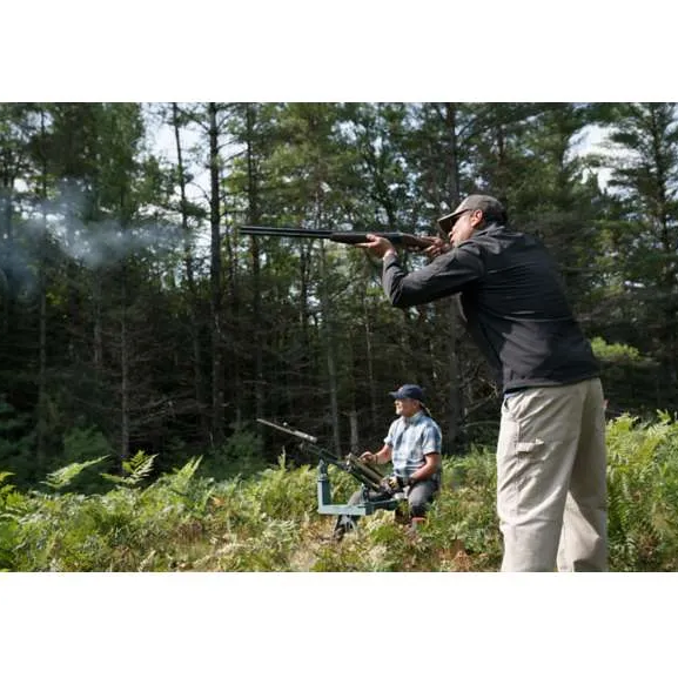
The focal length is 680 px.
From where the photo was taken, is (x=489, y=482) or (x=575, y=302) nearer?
(x=489, y=482)

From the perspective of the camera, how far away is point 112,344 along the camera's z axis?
723 cm

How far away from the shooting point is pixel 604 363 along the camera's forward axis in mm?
7110

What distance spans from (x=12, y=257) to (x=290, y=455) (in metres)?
3.91

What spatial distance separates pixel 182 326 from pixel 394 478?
403 cm

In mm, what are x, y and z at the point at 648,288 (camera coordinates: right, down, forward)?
(3242, -530, 7141)

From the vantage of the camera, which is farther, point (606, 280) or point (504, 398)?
point (606, 280)

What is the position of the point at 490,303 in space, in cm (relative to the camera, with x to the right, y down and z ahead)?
(45, -10, 202)

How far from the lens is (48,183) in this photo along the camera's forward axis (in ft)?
25.3

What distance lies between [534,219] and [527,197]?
1.47ft

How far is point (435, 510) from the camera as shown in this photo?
3.12 m

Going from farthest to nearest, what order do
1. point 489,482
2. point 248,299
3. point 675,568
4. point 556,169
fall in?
point 556,169
point 248,299
point 489,482
point 675,568

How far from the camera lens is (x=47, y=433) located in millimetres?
7239

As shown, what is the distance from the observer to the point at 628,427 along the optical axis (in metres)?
4.45

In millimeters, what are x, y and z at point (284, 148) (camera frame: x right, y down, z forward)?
(-582, -2050, 7341)

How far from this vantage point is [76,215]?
7814 millimetres

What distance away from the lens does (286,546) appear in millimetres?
3054

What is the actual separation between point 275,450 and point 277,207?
102 inches

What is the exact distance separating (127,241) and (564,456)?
6559 millimetres

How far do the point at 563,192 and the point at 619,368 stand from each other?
247 cm

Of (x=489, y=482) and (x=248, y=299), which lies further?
(x=248, y=299)

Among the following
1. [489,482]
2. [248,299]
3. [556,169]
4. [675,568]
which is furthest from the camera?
[556,169]

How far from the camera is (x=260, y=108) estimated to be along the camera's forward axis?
7.36 m
